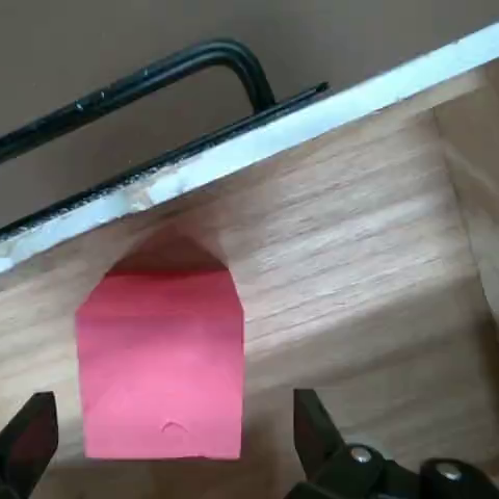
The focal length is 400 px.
The small red soft bag at (162, 365) is located 2 centimeters from the end effector's fingertips.
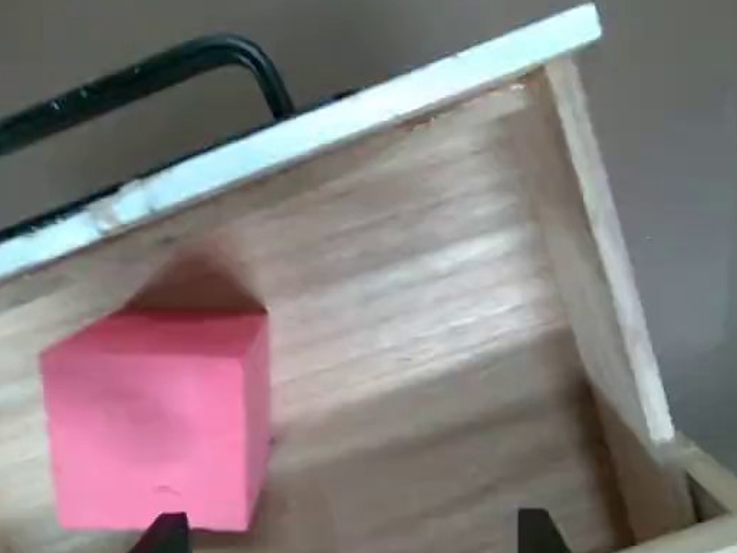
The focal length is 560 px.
The red bag at (160, 418) is located 7 centimeters from the end effector's fingertips.
